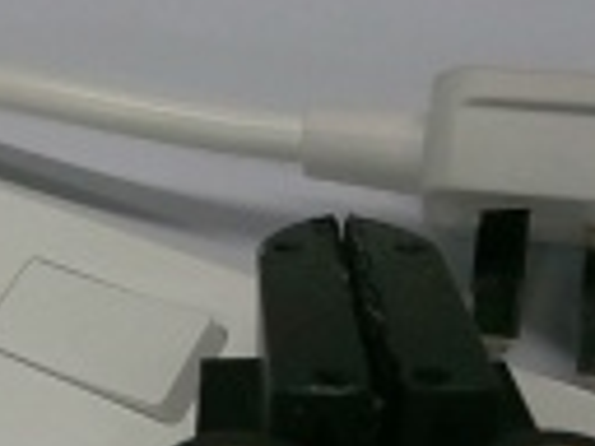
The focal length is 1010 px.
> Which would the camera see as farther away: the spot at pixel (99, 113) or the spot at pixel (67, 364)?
The spot at pixel (99, 113)
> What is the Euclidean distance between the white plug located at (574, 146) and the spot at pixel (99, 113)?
70 mm
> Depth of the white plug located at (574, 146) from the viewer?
124 mm
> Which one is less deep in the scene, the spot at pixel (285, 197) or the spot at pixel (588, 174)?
The spot at pixel (588, 174)
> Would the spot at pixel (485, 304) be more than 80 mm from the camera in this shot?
Yes
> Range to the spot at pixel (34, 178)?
173 mm
